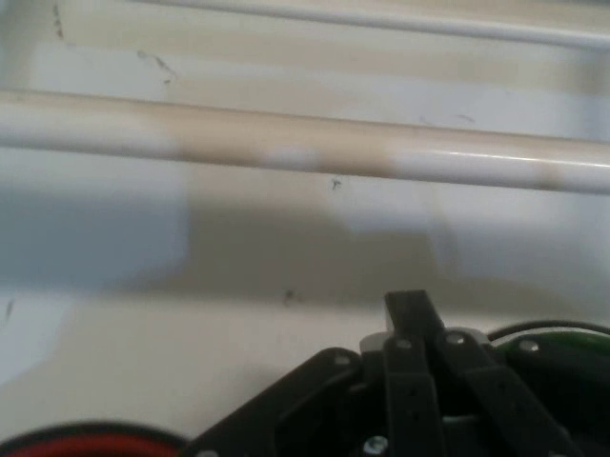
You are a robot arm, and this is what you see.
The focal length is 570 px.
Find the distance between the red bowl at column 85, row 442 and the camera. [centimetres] 21.1
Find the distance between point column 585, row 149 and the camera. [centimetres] 19.6
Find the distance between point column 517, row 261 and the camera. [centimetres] 34.7
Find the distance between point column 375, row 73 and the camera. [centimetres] 37.6
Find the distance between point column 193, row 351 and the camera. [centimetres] 30.2
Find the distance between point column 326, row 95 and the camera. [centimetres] 36.8
